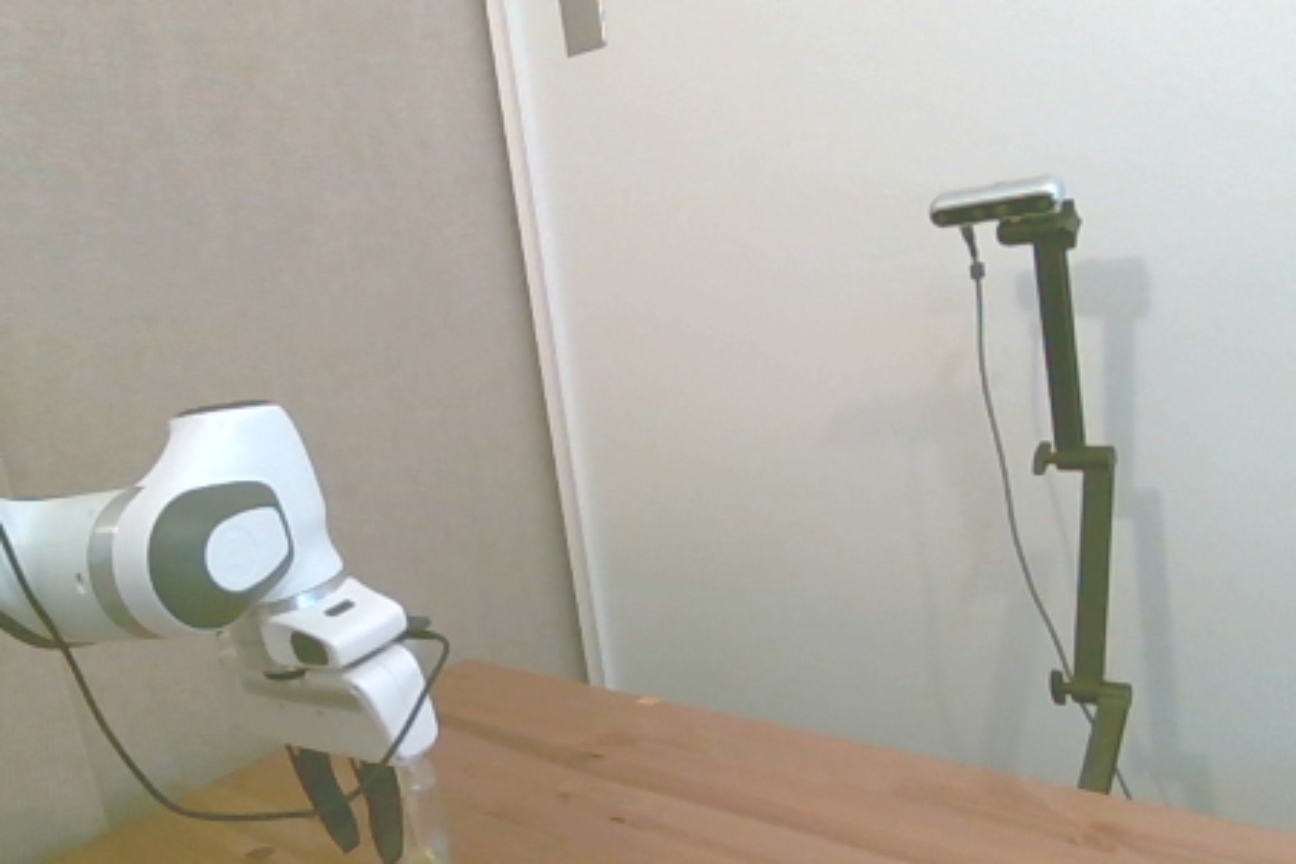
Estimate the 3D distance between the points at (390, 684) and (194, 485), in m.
0.18
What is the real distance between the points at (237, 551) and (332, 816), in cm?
27.2
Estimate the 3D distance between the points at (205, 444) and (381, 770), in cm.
25.4
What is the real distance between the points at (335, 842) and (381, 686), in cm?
19.2
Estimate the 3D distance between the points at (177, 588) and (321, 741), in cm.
19.5
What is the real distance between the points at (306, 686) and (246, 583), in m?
0.13
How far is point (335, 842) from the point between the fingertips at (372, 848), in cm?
3.2
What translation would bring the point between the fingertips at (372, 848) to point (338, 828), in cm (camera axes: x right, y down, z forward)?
-2.9, -1.2, 1.2
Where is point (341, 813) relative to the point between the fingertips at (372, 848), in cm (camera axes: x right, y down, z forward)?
-2.7, -2.3, 1.4
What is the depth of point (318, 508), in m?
0.77
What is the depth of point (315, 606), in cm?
76.3
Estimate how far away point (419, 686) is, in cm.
76.4
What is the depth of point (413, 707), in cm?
75.8
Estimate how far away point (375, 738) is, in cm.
76.2
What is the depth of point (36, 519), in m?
0.70
